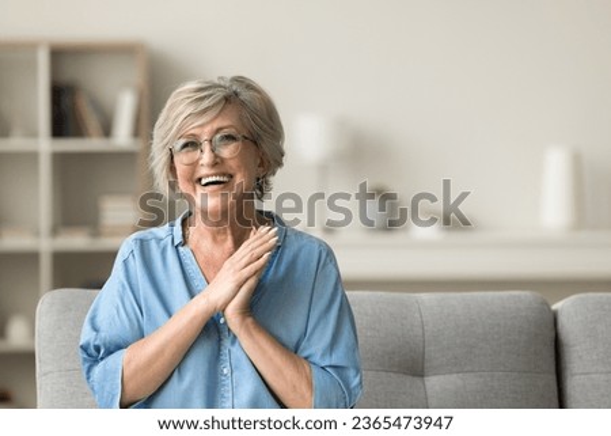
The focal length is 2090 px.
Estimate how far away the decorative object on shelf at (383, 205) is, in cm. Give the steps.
Opposite edges: (383, 185), (383, 231)
Actual size ≈ 24.0 cm
Size in pixels = 231 - 185 = 46 px
Depth = focal length · actual size / size in pixels = 2090 · 24.0 / 46 = 1090.4 cm
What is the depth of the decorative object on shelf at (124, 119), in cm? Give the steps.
Opposite edges: (128, 87), (122, 144)
Actual size ≈ 29.0 cm
Size in pixels = √((128 - 122)² + (144 - 87)²) = 57 px
Depth = focal length · actual size / size in pixels = 2090 · 29.0 / 57 = 1063.3 cm
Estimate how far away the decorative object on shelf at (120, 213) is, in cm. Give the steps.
Opposite edges: (118, 194), (118, 236)
Actual size ≈ 21.5 cm
Size in pixels = 236 - 194 = 42 px
Depth = focal length · actual size / size in pixels = 2090 · 21.5 / 42 = 1069.9 cm
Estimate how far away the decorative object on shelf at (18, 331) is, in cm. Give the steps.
Opposite edges: (18, 313), (18, 345)
Actual size ≈ 16.0 cm
Size in pixels = 345 - 313 = 32 px
Depth = focal length · actual size / size in pixels = 2090 · 16.0 / 32 = 1045.0 cm
